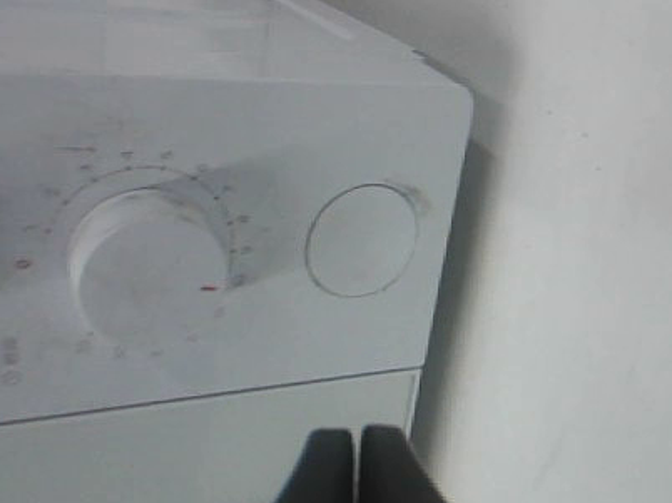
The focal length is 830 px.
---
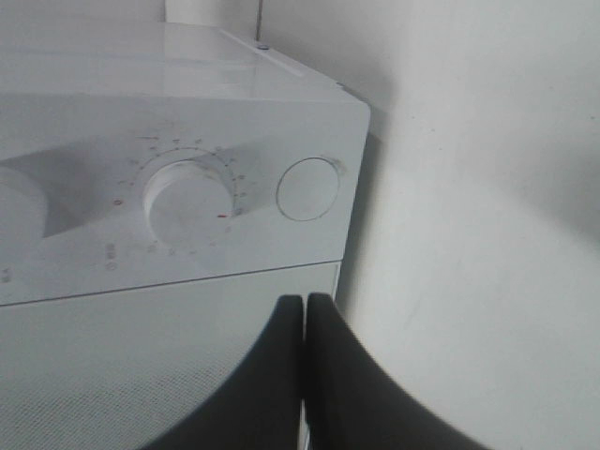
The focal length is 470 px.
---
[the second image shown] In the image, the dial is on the left.
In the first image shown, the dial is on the left.
